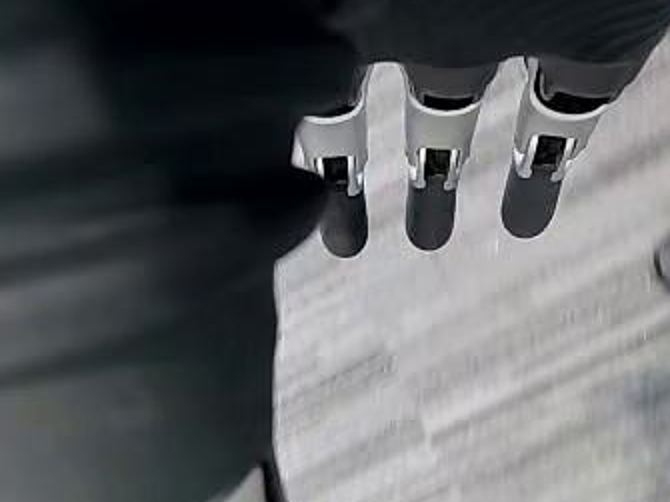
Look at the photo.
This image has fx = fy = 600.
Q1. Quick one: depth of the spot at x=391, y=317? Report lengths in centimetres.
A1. 62.6

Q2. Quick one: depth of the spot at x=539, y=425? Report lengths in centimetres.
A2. 56.2

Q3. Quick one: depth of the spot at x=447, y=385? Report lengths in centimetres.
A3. 59.6

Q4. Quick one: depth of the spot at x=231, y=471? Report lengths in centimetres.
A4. 6.5

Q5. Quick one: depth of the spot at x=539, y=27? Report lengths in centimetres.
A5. 8.8

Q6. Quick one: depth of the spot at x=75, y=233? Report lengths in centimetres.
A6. 4.9

